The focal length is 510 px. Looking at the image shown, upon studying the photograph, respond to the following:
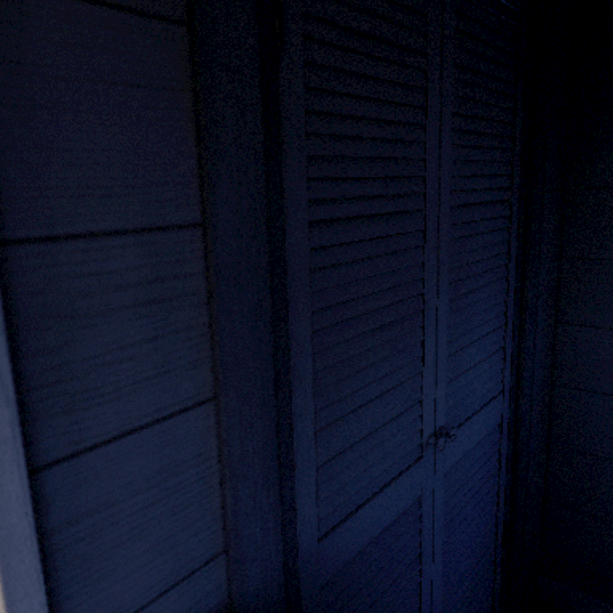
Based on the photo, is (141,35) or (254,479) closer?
(141,35)

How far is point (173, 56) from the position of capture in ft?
1.78

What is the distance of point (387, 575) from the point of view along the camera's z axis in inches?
42.9

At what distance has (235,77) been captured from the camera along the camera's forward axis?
592 millimetres

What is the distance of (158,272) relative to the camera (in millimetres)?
556

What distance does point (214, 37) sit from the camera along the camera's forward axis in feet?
1.84

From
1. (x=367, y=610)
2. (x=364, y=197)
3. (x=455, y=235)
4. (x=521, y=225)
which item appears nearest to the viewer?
(x=364, y=197)

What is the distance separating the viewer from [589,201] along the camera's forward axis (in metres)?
1.72

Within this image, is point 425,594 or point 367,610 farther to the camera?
point 425,594

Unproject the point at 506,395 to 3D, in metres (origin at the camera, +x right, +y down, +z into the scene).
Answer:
(0.56, 0.25, 1.55)

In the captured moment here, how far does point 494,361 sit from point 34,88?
4.28 feet

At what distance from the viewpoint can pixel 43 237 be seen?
17.7 inches

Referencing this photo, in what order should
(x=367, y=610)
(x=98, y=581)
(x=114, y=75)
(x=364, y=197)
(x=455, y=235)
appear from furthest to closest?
(x=455, y=235), (x=367, y=610), (x=364, y=197), (x=98, y=581), (x=114, y=75)

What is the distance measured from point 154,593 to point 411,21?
984 millimetres

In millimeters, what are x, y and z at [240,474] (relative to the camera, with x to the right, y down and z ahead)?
(-91, 223, 673)

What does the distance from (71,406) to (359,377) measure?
0.55 metres

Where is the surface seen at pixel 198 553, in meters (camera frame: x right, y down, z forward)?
(-0.14, 0.32, 0.65)

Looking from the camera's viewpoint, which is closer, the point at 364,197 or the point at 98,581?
the point at 98,581

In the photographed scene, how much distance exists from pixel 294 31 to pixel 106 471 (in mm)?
608

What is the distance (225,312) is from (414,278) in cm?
53

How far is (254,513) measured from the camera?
705mm

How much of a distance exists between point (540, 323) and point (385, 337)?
95 cm

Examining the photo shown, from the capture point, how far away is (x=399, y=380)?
1.04 metres
